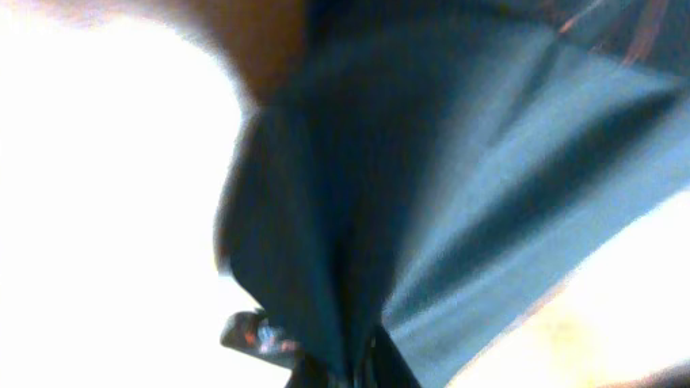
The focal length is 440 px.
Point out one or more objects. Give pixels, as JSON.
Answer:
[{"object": "dark fabric", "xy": [362, 219]}]

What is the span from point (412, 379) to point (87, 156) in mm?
88

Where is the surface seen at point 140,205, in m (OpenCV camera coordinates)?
(-0.053, 0.003, 0.115)

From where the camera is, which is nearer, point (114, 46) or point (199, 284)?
point (114, 46)

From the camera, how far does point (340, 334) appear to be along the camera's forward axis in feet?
0.278

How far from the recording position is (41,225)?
11.2 cm

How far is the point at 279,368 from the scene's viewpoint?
0.180 m

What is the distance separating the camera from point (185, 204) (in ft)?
0.387

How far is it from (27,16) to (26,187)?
1.62 inches

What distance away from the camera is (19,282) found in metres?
0.120

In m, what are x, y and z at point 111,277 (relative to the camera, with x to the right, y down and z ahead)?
(-0.067, 0.024, 0.127)

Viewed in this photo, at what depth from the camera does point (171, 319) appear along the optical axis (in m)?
0.145

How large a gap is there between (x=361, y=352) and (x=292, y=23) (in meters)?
0.071

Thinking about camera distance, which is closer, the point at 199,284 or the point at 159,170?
the point at 159,170

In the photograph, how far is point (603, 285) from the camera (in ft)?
0.746

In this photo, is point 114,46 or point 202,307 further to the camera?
point 202,307

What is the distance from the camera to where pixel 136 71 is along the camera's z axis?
0.095 metres

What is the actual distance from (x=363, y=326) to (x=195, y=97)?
63 millimetres
